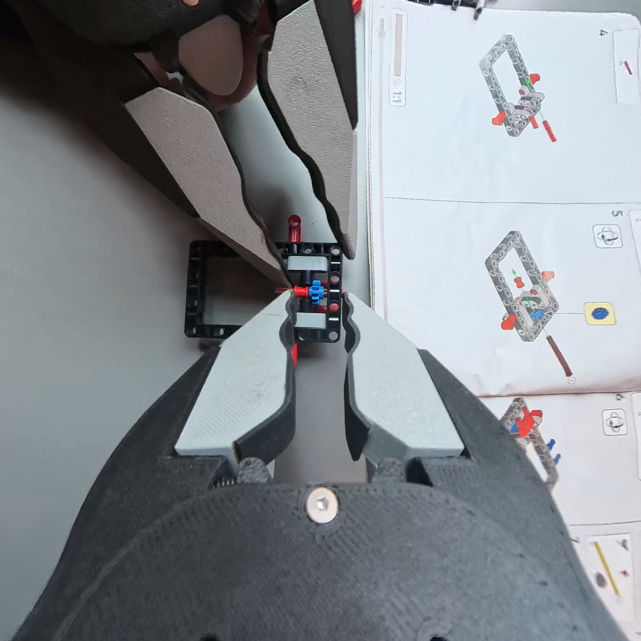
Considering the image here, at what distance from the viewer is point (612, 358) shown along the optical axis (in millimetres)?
164

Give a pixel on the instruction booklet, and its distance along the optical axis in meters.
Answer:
(485, 208), 0.178 meters

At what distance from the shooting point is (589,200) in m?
0.18

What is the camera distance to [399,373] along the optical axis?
0.278 feet

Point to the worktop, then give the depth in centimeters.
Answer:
(69,208), 16.9 centimeters

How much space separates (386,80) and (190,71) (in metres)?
0.14

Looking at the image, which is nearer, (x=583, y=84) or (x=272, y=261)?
(x=272, y=261)

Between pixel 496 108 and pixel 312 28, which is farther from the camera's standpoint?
pixel 496 108

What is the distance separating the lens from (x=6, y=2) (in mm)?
168

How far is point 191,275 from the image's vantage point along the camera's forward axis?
0.519 ft

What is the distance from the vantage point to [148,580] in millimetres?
41

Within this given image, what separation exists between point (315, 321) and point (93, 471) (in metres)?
0.16

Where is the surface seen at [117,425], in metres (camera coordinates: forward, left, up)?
(0.164, 0.124, -0.064)

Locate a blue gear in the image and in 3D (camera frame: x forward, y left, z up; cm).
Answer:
(316, 290), at (15.0, 0.2, 1.6)

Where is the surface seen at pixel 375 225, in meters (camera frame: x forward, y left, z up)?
(0.173, -0.035, 0.061)

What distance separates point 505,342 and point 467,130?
0.470 ft

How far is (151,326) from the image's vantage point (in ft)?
0.55

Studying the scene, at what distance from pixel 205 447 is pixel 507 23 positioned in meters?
0.31

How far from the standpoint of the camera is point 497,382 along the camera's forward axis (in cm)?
16.7

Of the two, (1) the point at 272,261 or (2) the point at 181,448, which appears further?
(1) the point at 272,261
